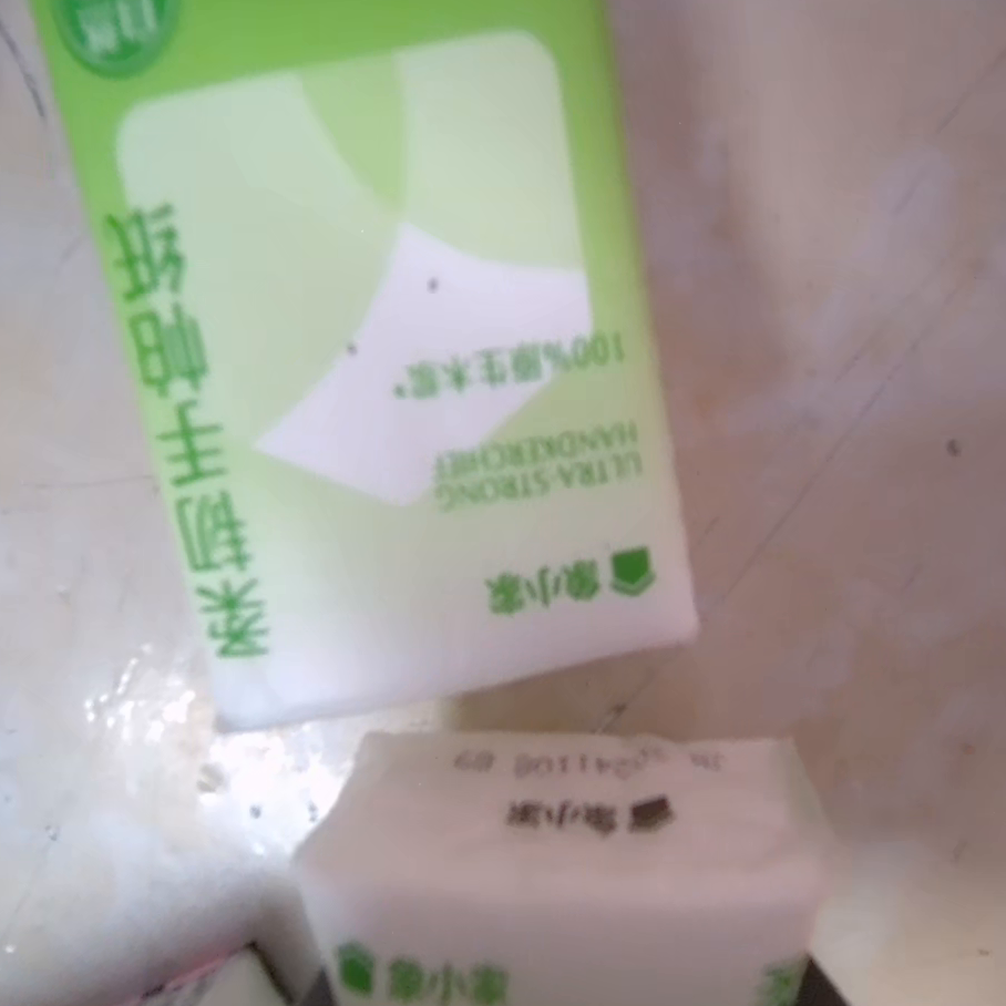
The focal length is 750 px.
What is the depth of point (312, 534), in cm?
7.1
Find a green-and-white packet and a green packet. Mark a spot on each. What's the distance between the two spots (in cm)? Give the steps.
Green-and-white packet: at (562, 897), depth ≈ 6.6 cm
Green packet: at (332, 77), depth ≈ 6.2 cm
Gap in the image plane ≈ 6.8 cm
Depth gap = 6.6 − 6.2 = 0.4 cm
Distance = √(gap in the image plane² + depth gap²) = √(6.8² + 0.4²) = 6.8 cm
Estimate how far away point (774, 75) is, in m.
0.087
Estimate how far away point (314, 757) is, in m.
0.106
